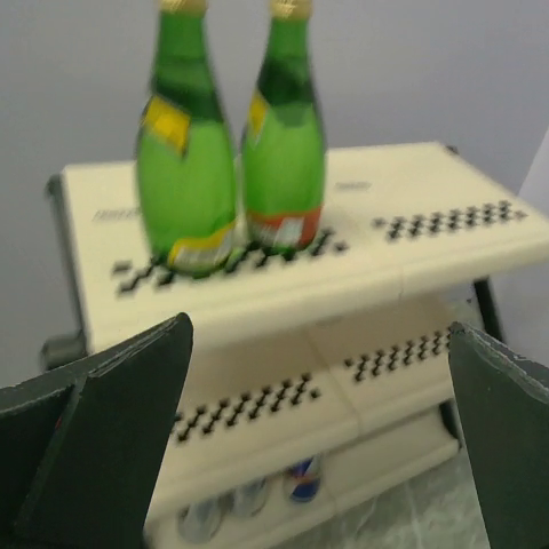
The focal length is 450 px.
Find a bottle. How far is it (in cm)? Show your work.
Pixel: (184, 149)
Edge pixels: (138, 141), (230, 136)
Apparent size = sqrt((230 - 138)^2 + (141 - 136)^2) = 92 px
True size ≈ 5.8 cm
Depth = focal length * true size / apparent size = 450 * 5.8 / 92 = 28.4 cm
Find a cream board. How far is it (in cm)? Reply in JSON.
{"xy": [382, 254], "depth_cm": 39.2}
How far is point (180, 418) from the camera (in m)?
0.463
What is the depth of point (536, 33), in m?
0.708
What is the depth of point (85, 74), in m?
0.484
